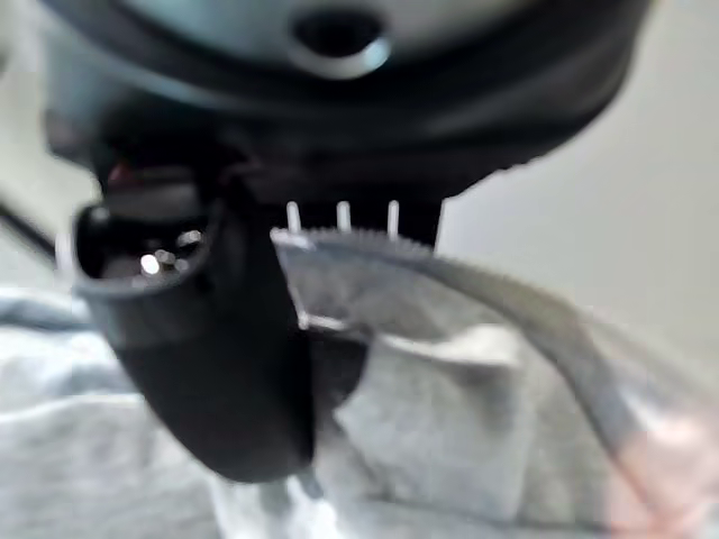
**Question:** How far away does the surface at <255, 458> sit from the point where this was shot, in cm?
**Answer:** 9.7

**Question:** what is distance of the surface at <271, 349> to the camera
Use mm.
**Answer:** 84

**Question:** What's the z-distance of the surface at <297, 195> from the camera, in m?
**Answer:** 0.073

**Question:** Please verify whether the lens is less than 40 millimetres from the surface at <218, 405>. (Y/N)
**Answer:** N.

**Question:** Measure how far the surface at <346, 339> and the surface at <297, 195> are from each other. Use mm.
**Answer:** 40

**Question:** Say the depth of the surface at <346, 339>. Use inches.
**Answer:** 3.6

